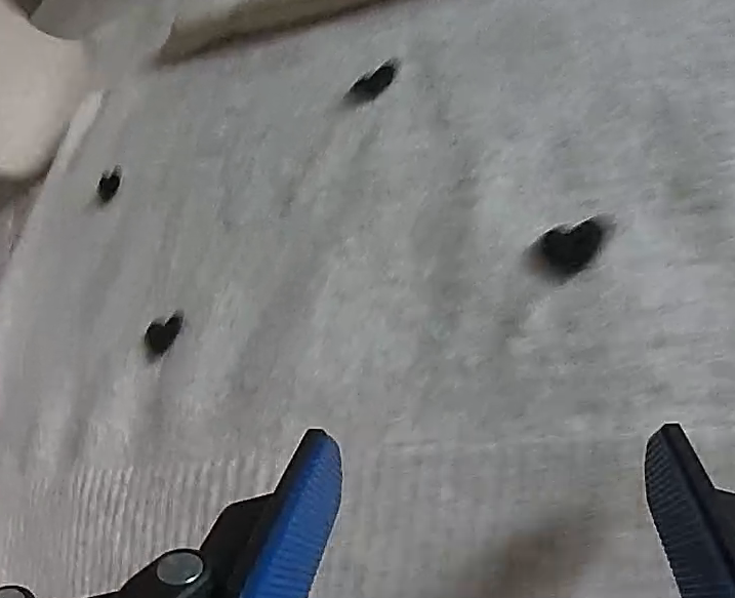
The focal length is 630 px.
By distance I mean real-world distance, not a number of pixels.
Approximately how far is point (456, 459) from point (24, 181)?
16.30 inches

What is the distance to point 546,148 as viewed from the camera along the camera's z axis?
171mm

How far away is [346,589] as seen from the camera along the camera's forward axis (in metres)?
0.14

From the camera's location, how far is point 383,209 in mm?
191

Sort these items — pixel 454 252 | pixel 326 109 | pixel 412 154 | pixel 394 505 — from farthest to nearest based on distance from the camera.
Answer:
pixel 326 109
pixel 412 154
pixel 454 252
pixel 394 505

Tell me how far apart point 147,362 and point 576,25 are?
0.614ft

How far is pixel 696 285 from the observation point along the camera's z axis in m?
0.13

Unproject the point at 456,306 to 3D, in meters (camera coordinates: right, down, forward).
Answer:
(0.022, 0.002, 0.160)

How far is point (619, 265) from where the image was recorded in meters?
0.14

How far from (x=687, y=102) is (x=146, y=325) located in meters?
0.19

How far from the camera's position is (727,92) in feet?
0.49

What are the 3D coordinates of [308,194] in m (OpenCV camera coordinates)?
(-0.021, -0.035, 0.213)

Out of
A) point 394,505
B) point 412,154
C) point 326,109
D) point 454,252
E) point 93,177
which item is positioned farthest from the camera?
point 93,177

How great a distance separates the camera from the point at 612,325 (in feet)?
0.44

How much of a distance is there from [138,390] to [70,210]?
151mm

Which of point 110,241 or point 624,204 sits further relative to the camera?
point 110,241

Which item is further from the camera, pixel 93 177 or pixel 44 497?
pixel 93 177

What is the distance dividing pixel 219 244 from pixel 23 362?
12.5 cm

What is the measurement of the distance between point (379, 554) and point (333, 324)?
0.07 m

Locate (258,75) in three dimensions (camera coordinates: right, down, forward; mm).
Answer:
(-53, -101, 279)

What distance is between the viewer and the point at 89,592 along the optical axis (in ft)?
0.59

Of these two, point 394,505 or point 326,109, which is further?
point 326,109

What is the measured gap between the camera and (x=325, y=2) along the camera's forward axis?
28.9 cm
